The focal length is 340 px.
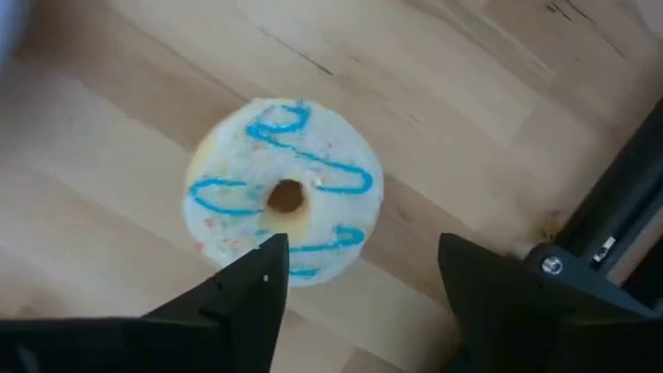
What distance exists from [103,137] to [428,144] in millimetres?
147

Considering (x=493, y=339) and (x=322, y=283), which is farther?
(x=322, y=283)

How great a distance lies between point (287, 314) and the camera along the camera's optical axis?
6.67 inches

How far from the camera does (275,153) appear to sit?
0.405 feet

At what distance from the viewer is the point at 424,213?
16.6 centimetres

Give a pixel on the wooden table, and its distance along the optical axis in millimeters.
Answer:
[487,83], 157 millimeters

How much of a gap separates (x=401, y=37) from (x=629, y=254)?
0.158m

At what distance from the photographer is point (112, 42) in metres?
0.141

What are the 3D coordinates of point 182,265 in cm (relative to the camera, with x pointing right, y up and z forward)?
(-7.1, -3.7, 16.0)

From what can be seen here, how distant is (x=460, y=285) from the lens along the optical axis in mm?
92

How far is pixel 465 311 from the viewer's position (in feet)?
0.295

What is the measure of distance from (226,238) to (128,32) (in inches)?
3.80

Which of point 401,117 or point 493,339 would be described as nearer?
point 493,339

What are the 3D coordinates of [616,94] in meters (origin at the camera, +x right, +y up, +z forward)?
(0.140, 0.046, 0.164)

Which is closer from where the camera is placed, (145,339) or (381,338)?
(145,339)

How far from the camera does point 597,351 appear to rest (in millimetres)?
51

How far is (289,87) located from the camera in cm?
15.0

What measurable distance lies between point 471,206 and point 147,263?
0.159m
